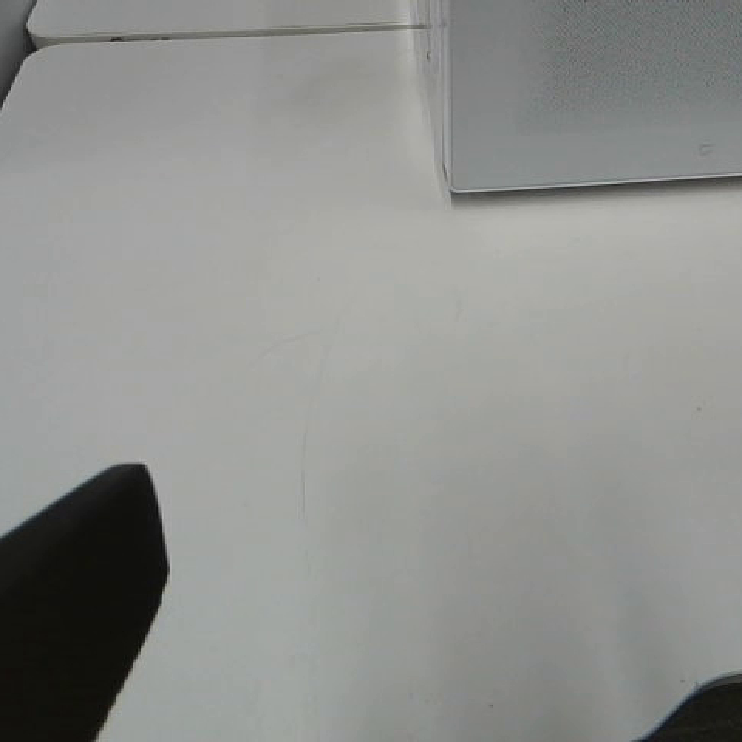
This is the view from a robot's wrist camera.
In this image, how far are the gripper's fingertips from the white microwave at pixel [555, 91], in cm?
39.9 centimetres
